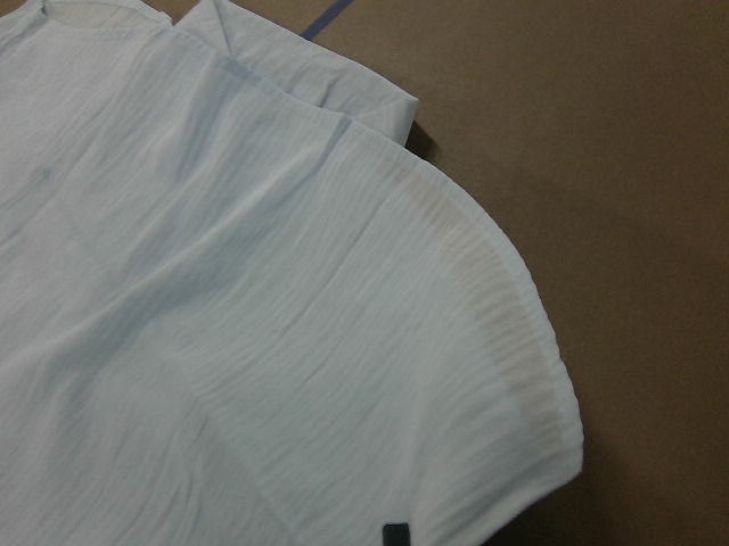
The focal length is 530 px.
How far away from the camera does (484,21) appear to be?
29.4cm

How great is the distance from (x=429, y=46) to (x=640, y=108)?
119 millimetres

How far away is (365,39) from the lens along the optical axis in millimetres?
319

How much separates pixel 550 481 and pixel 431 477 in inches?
1.67

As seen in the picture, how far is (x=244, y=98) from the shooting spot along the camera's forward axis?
1.080ft

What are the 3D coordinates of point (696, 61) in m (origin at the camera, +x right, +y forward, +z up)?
(0.157, 0.248, 0.099)

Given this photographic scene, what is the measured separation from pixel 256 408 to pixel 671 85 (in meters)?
0.255

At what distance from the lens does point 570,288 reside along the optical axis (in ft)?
0.773

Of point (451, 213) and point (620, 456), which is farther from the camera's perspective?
point (451, 213)

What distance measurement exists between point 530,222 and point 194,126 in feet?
0.712

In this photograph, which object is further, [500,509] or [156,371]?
[156,371]

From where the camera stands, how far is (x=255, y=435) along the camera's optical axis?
0.262m

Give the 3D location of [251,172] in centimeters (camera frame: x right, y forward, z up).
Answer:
(-6.8, 31.0, 5.8)

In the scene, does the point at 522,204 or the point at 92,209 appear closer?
the point at 522,204

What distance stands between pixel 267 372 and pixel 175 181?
0.452 feet

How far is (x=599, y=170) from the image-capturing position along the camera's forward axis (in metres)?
0.248

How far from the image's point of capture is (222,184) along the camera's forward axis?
31.3 centimetres

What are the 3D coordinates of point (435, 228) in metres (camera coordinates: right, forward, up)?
(0.035, 0.261, 0.021)

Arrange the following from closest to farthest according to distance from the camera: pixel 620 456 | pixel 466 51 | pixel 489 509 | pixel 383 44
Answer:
pixel 489 509 < pixel 620 456 < pixel 466 51 < pixel 383 44

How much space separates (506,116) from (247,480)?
0.224 metres

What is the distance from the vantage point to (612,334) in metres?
0.224

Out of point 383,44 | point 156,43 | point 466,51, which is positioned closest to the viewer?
point 466,51

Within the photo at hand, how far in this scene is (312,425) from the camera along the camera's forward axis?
254 millimetres
